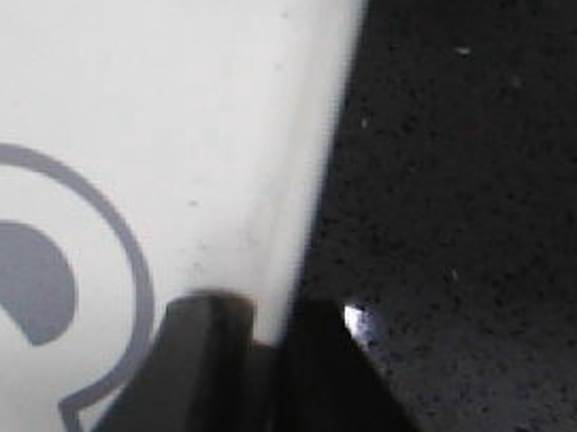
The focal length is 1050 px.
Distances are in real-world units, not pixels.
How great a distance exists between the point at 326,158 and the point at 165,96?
0.137 meters

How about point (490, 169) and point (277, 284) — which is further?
point (490, 169)

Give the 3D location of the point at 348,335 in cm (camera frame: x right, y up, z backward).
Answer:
(0.6, -1.2, -10.7)

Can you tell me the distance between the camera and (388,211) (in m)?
0.258

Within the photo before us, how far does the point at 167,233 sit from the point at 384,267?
0.456 ft

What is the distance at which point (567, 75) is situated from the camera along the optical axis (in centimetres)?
24.6

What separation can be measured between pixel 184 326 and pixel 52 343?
35 millimetres

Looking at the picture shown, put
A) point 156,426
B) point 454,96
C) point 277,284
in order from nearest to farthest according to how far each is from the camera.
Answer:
point 156,426 → point 277,284 → point 454,96

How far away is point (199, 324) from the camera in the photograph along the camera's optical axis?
107 millimetres

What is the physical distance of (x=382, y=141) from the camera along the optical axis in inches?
10.07

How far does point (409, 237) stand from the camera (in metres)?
0.258

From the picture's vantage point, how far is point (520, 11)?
0.805 feet

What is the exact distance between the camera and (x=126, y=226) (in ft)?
0.422

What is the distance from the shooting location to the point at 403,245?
10.20 inches

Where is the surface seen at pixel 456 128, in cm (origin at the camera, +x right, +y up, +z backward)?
(4.0, 2.1, -25.2)

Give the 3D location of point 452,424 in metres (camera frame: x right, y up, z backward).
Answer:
(0.040, -0.051, -0.265)

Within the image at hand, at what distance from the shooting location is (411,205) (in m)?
0.257

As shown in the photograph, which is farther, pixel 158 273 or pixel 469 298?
pixel 469 298

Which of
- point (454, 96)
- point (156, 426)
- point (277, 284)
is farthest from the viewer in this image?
point (454, 96)

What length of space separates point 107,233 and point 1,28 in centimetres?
2.8

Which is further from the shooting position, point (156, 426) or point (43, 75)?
point (43, 75)

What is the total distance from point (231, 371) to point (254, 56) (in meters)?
0.038
